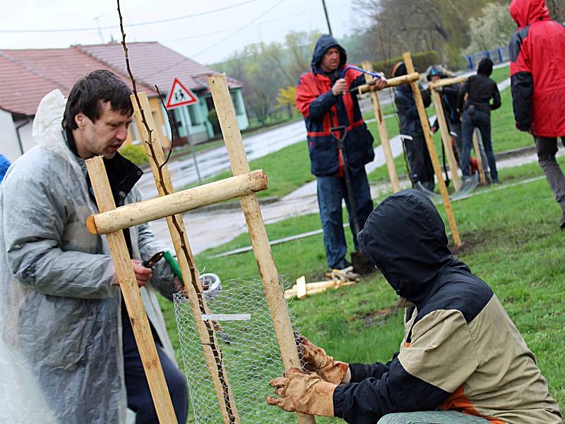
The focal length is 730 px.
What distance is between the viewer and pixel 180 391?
3236 millimetres

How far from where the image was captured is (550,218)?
286 inches

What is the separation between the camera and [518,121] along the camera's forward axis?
21.5 ft

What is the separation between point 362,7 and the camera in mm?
14969

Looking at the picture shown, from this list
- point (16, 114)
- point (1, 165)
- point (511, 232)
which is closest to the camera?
point (1, 165)

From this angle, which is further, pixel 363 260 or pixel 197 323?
pixel 363 260

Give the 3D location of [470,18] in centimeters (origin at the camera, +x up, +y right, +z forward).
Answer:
(925, 902, 3484)

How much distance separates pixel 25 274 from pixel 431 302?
155 cm

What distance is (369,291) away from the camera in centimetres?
655

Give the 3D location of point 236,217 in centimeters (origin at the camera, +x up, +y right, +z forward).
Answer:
(-12, -101, 1585)

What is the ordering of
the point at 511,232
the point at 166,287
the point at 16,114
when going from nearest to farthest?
the point at 166,287 → the point at 511,232 → the point at 16,114

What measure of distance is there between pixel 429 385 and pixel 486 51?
3869 centimetres

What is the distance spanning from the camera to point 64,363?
2947 mm

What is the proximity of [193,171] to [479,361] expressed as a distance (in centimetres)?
2476

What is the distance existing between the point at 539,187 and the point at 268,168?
41.7ft

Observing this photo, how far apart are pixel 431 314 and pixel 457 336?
0.37 ft

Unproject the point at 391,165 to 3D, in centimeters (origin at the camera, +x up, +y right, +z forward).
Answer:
(44, 104, 695)

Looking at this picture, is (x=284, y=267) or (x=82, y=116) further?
(x=284, y=267)

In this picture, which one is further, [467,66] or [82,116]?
[467,66]

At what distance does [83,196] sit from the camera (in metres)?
2.99

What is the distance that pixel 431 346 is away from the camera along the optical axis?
2412mm

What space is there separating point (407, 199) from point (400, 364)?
57 cm

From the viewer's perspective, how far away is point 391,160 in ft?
22.9
